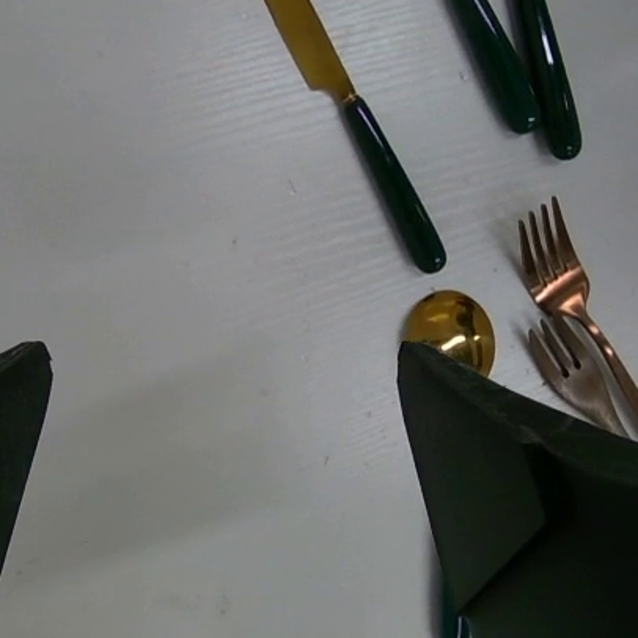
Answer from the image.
Which side of the gold spoon at <447, 332> do I put my fingers on to slide it closer to the gripper, right or left, in the camera view?
Answer: right
When passing the loose knife at <341, 82> over to the gold spoon at <447, 332>, does the object travel rightward in the photo?
Answer: yes
